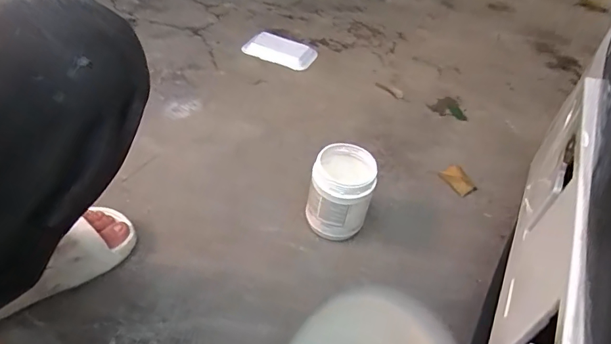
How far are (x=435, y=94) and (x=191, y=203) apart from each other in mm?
646

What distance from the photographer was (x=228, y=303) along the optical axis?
63.7 cm

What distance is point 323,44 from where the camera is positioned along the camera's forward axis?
113.9cm

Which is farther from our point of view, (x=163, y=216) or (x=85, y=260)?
(x=163, y=216)

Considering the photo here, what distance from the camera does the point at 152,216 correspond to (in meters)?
0.724

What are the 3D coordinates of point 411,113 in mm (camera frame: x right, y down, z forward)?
(244, -133, 1031)

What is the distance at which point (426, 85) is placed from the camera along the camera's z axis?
109.5 centimetres

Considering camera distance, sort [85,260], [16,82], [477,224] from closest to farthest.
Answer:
[16,82]
[85,260]
[477,224]

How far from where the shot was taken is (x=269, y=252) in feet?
2.325

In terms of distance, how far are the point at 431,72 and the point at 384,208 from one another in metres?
0.480

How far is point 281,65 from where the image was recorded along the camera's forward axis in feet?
3.435

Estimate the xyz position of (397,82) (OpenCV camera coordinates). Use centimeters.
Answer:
(22.3, -21.8, 109.1)

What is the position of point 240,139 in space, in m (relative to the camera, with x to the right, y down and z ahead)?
(-0.128, -0.064, 0.882)

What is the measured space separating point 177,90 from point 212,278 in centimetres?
43.6

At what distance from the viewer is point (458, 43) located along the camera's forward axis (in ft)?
4.338

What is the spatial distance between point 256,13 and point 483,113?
62.8 centimetres

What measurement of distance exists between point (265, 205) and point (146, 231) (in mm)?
199

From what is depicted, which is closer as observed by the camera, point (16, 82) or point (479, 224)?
point (16, 82)

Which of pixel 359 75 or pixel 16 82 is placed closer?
pixel 16 82

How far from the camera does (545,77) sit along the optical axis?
3.625ft

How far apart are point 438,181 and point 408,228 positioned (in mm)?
128

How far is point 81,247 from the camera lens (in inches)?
23.44

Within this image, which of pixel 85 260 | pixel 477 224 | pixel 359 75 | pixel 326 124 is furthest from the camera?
pixel 359 75
